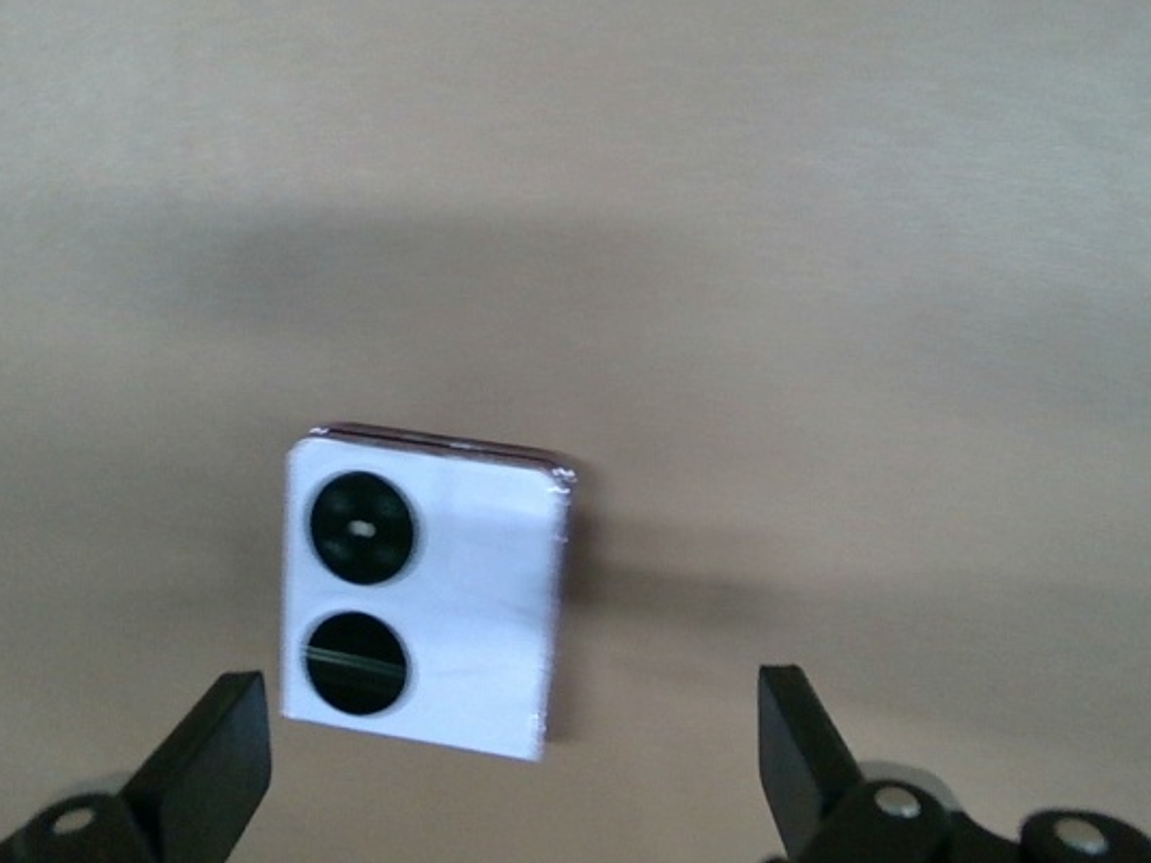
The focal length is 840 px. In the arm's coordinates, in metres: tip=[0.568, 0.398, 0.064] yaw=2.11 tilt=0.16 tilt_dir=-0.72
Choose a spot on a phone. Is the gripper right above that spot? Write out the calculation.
Phone: pixel (429, 592)
Going straight down, the gripper lands at: (555, 578)
Offset right in the picture ≈ -0.034 m
Offset up in the picture ≈ -0.006 m
Picture right, in the arm's axes = (cos(yaw), sin(yaw)) = (cos(2.11), sin(2.11)) = (-0.513, 0.858)
Picture up, in the arm's axes = (-sin(yaw), cos(yaw)) = (-0.858, -0.513)
Move = offset right × picture right + offset up × picture up = -0.034 × (-0.513, 0.858) + (-0.006) × (-0.858, -0.513) = (0.023, -0.026) m
New position = tip + move = (0.568, 0.398) + (0.023, -0.026) = (0.591, 0.372) m
Distance to move = √(0.023² + (-0.026)²) = 0.035 m
Lined up (within 0.02 m)? 0.035 ≥ 0.02, so no
